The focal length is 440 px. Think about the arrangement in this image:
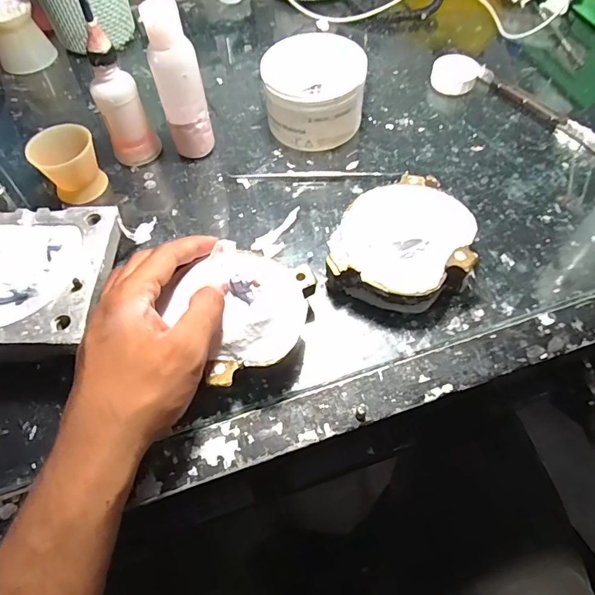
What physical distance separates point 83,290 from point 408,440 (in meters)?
0.306

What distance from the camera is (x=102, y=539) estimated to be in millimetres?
222

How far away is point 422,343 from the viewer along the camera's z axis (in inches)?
12.43

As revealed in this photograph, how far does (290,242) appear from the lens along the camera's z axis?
365 mm

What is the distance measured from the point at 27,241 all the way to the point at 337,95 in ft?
0.882

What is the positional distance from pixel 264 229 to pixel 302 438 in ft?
0.573

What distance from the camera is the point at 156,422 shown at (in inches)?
9.33

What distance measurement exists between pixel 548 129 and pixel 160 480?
0.463m

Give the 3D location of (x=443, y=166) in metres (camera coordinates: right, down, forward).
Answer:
(0.135, -0.121, 0.411)

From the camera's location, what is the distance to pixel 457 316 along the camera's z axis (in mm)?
324

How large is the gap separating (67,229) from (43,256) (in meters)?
0.026

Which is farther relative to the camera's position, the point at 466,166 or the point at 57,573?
the point at 466,166

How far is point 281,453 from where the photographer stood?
279mm

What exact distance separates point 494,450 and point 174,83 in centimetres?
49.3

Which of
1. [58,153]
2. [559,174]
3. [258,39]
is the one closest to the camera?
[58,153]

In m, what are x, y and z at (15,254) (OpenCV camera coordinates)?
(-0.200, -0.031, 0.316)

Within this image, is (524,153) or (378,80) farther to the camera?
(378,80)

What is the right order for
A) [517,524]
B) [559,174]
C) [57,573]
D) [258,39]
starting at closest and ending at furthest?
[57,573] → [559,174] → [517,524] → [258,39]

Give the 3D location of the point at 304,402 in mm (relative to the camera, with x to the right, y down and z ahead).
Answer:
(5, 70, 295)

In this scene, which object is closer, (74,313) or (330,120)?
(74,313)

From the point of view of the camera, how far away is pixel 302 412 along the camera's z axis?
11.46 inches

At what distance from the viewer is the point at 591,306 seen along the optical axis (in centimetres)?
32.8

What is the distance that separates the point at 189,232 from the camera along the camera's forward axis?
374 millimetres
